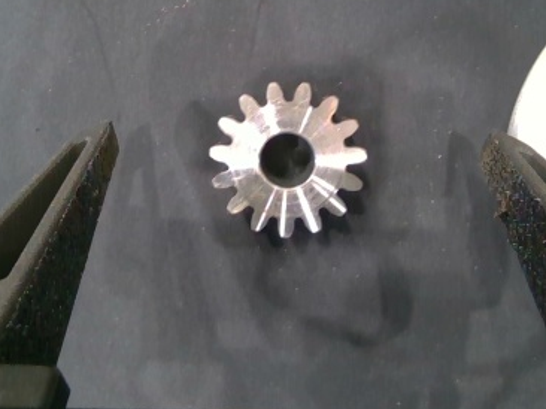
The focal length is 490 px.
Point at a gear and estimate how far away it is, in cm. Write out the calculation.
Location: (287, 157)
Opposite edges: (229, 167), (362, 148)
Size in the image = √((362 − 229)² + (167 − 148)²) = 134 px
Actual size ≈ 3.6 cm
Distance from the camera = focal length × actual size ÷ size in the image = 490 × 3.6 ÷ 134 = 13.2 cm
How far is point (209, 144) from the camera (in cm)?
15.6
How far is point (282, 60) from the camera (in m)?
0.152
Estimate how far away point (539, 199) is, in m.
0.096
